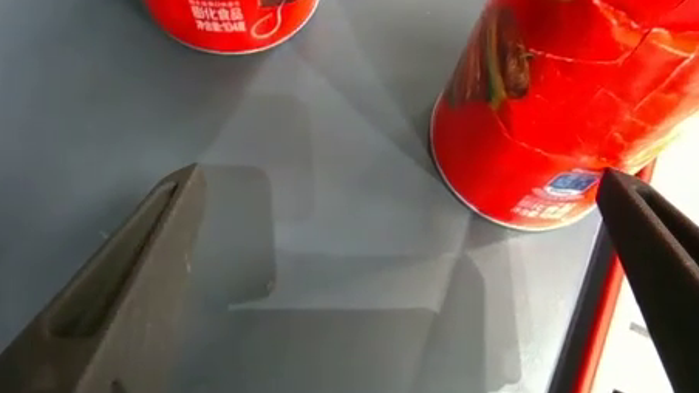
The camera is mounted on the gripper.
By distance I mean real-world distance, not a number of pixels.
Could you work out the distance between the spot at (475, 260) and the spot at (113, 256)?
Somewhere around 11.1cm.
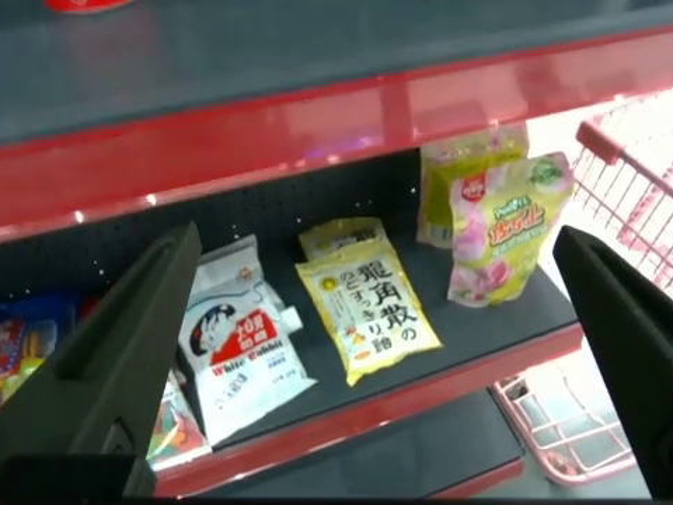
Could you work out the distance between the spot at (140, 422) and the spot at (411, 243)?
Somewhere around 64.8cm.
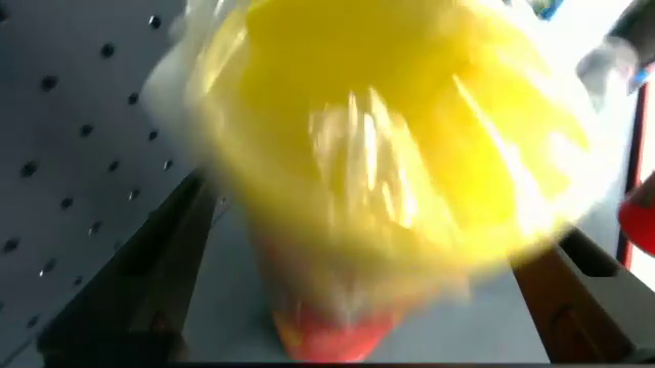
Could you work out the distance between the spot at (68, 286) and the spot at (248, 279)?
Somewhere around 11.0cm.
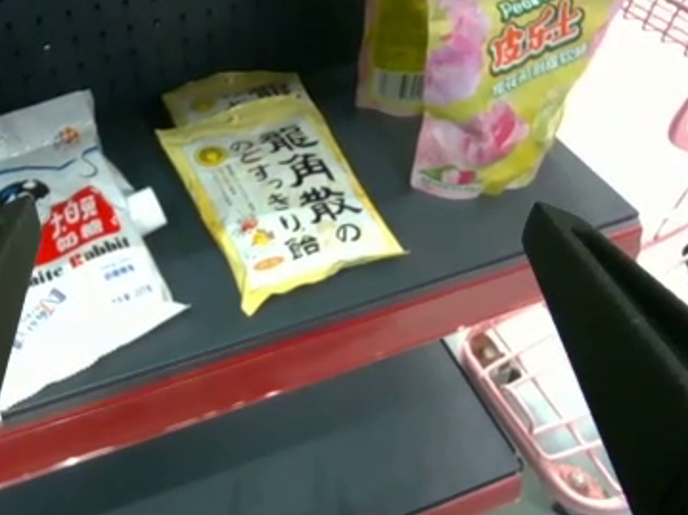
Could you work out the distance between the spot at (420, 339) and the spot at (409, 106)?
Somewhere around 22.7cm.
